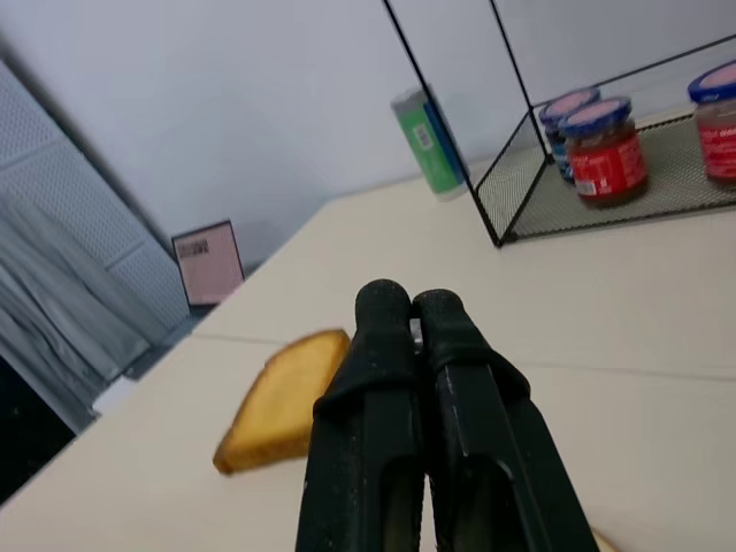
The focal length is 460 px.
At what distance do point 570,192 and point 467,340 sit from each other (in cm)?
43.7

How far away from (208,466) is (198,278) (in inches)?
36.01

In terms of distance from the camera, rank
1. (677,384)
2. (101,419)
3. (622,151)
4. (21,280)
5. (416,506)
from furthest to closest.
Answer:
(21,280) → (101,419) → (622,151) → (677,384) → (416,506)

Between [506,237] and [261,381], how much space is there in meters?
0.275

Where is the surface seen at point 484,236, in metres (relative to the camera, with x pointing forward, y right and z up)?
(0.475, 0.132, 0.044)

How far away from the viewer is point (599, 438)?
0.238m

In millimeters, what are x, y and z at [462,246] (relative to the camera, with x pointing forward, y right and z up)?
(481, 110, 34)

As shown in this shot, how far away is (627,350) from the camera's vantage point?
274 mm

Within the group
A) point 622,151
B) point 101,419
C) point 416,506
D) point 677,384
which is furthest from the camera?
point 101,419

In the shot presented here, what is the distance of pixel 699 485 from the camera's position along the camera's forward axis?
197 millimetres

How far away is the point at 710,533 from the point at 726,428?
0.171 ft

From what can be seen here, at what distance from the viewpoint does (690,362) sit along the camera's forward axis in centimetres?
24.5

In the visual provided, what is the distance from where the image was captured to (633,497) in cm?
20.8

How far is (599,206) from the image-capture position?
40.4 centimetres

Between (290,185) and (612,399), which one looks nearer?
(612,399)

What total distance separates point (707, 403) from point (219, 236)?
40.94 inches

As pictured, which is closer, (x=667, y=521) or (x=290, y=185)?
(x=667, y=521)

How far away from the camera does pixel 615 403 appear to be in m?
0.249

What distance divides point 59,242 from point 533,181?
143.5 centimetres

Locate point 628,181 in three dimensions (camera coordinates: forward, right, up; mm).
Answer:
(378, 227, 82)

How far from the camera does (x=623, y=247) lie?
349mm

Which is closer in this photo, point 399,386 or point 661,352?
point 399,386

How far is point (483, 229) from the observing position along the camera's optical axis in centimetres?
48.7
